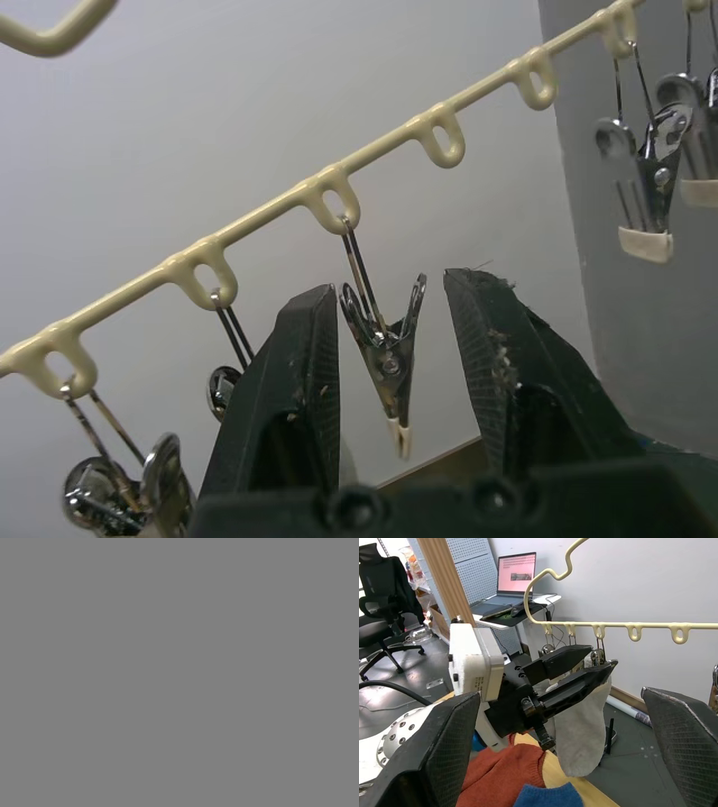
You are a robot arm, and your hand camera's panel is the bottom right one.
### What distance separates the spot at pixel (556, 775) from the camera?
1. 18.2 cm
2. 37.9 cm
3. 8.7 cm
2

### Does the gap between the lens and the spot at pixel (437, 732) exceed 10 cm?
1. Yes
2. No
2

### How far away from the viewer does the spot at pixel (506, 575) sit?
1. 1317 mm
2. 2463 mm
1

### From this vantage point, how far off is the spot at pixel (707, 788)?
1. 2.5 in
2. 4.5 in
1

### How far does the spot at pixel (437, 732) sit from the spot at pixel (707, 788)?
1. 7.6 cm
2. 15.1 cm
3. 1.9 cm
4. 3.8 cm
1

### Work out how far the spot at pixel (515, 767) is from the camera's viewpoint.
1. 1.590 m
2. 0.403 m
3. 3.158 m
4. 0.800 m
2

